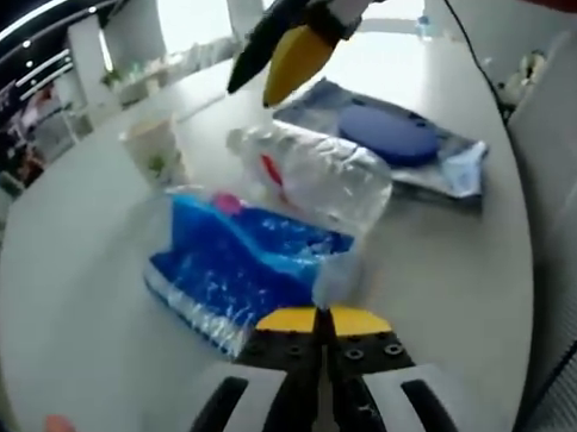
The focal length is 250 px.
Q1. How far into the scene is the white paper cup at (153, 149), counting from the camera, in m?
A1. 0.223 m or so.

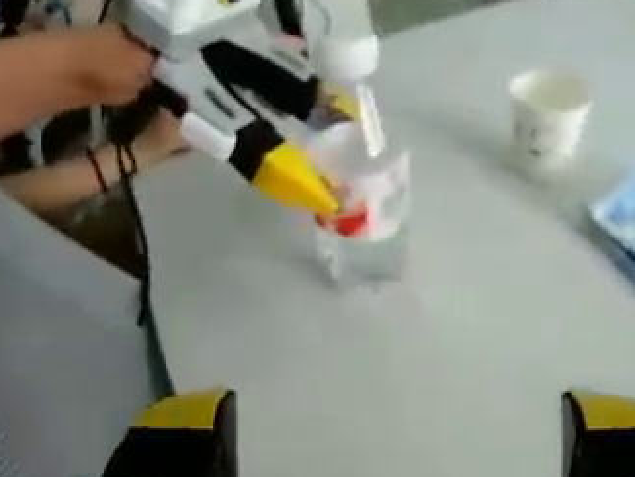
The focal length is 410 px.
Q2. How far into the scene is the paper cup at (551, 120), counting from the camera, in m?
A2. 0.270 m or so.

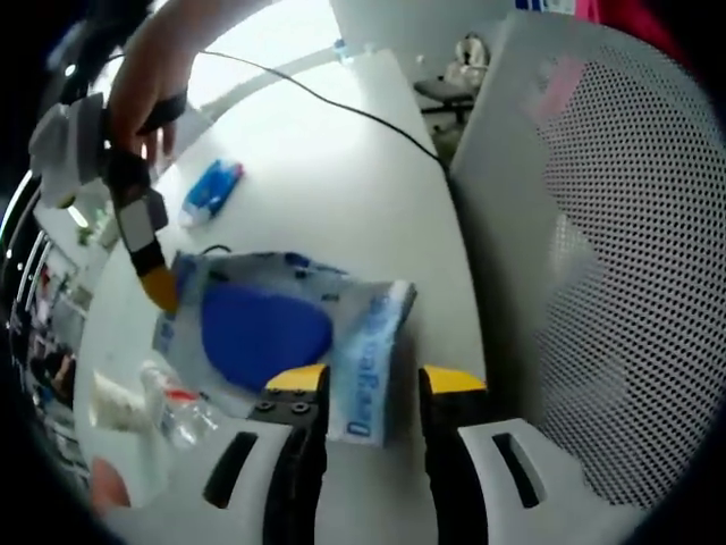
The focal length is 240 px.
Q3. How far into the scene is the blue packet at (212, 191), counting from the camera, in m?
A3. 0.335 m or so.

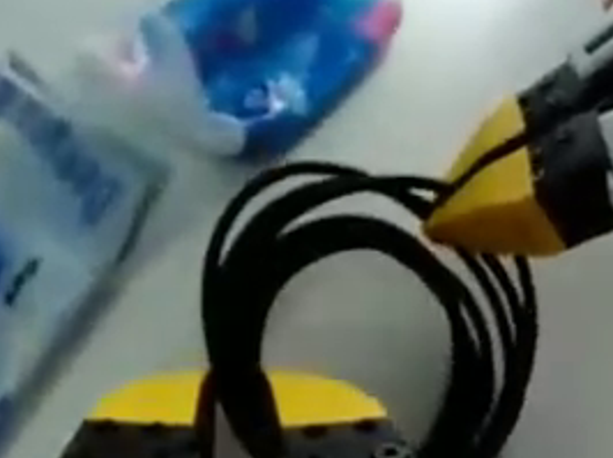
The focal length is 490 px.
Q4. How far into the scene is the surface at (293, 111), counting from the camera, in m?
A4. 0.183 m or so.

